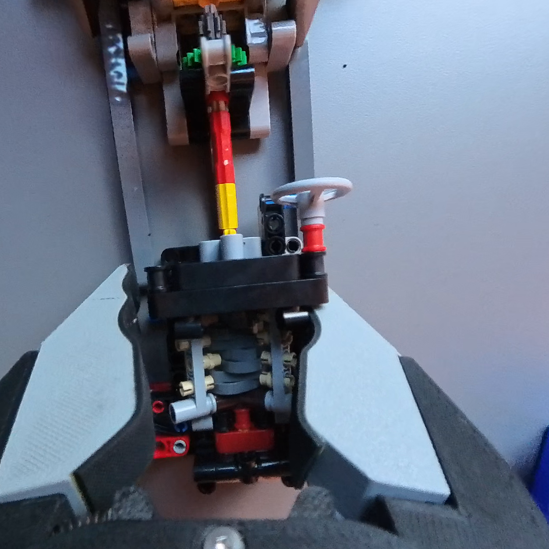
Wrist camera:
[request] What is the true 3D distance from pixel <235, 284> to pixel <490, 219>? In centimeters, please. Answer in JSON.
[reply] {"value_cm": 13}
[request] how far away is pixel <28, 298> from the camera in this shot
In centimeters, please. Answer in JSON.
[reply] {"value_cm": 14}
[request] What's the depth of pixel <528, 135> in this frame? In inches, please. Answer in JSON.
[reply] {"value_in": 7}
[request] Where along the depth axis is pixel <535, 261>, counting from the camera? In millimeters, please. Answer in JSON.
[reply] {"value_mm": 178}
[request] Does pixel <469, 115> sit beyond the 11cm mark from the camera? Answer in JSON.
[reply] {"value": true}
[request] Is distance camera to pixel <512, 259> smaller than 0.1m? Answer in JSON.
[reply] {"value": false}
